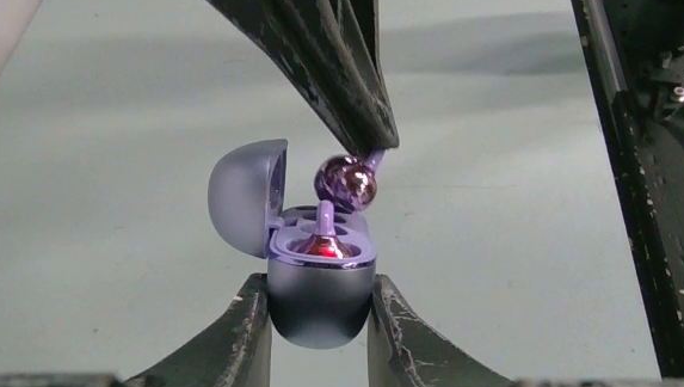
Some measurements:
the point at (x=647, y=190) further from lens than the point at (x=376, y=375)
[A] No
[B] Yes
-> B
Is the point at (x=435, y=294) further back in the scene than the point at (x=90, y=14)?
[A] No
[B] Yes
-> A
Camera-to-point at (x=222, y=203) range?
[A] 243 mm
[B] 122 mm
-> B
Camera-to-point at (x=562, y=133) range?
[A] 296 mm
[B] 502 mm
-> B
Are the camera and the point at (x=567, y=183) less than 200 mm apart?
[A] No
[B] Yes
-> A
